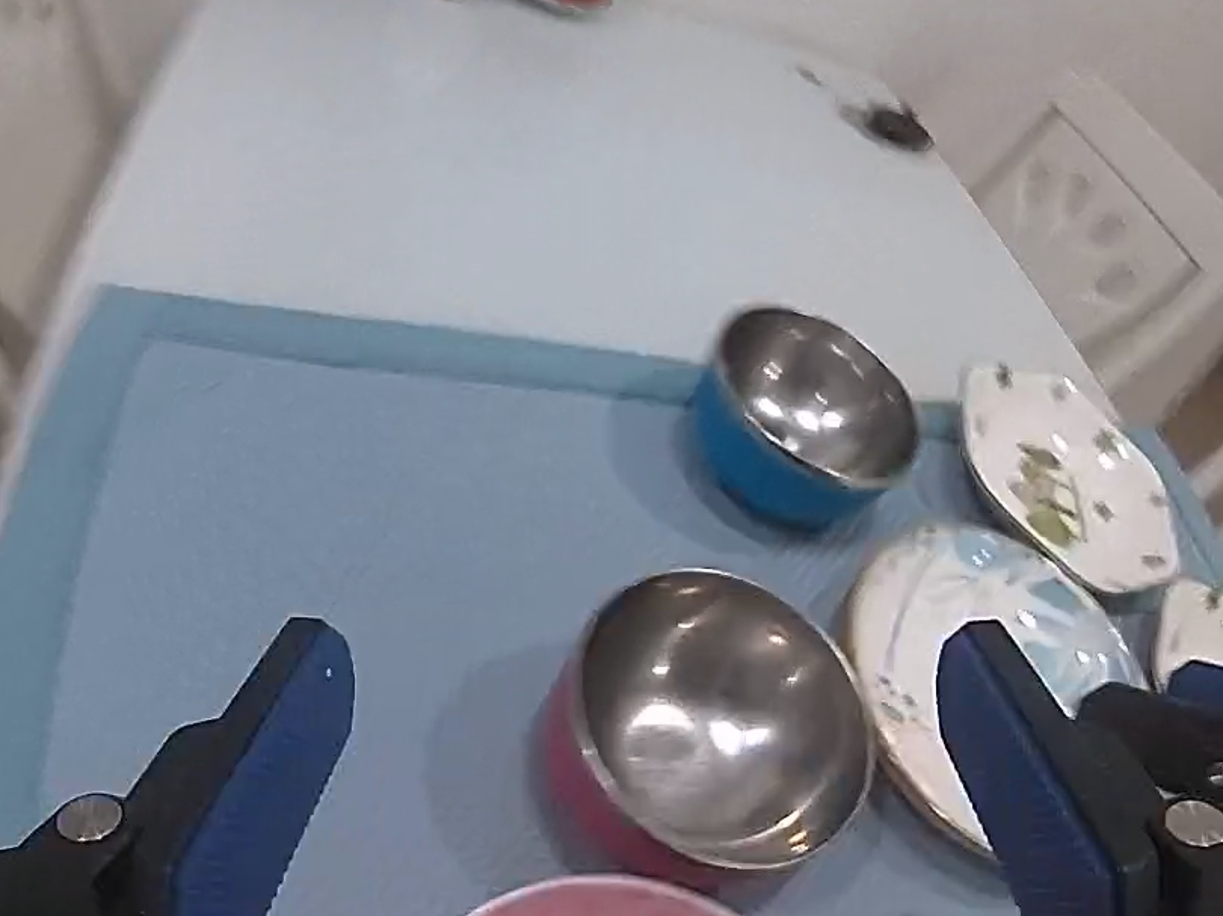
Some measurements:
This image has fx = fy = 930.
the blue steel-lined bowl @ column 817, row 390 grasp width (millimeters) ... 106
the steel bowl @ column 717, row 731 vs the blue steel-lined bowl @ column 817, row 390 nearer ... steel bowl
